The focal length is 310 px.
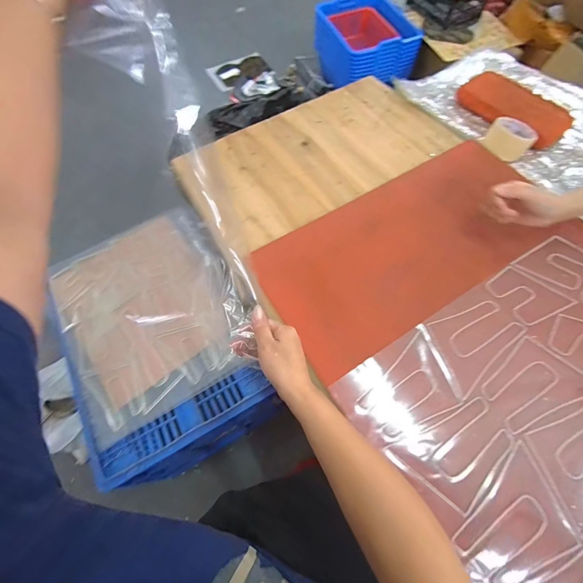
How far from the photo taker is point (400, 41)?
1569mm

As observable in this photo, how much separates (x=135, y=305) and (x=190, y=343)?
20.8cm

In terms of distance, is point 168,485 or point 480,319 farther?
point 168,485

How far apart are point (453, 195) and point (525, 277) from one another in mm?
195

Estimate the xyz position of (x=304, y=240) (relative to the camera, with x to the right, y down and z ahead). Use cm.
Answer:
(2.5, -9.7, 59.1)

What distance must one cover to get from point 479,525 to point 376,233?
45.8 centimetres

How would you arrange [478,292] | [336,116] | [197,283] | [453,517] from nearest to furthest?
1. [453,517]
2. [478,292]
3. [336,116]
4. [197,283]

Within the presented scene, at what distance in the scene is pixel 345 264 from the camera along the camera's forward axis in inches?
23.76

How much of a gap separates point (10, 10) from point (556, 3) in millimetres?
2005

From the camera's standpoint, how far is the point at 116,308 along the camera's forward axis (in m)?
0.863

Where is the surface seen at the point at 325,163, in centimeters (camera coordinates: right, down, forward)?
(7.9, -29.4, 71.3)

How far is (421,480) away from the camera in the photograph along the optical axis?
0.416 meters

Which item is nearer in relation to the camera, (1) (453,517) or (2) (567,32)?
(1) (453,517)

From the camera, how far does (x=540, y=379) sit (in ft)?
1.529

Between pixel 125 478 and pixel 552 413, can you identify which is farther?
pixel 125 478

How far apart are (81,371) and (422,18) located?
223.5 centimetres

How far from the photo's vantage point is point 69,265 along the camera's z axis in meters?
0.934

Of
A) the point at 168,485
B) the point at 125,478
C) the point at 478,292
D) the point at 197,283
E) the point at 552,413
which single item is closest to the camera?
the point at 552,413

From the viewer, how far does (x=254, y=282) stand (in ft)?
1.642

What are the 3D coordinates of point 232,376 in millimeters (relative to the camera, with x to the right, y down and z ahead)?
(-149, 214, 778)

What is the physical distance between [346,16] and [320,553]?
252.7cm

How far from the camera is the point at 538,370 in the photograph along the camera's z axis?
47.2 cm

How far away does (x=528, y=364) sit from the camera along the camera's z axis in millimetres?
476
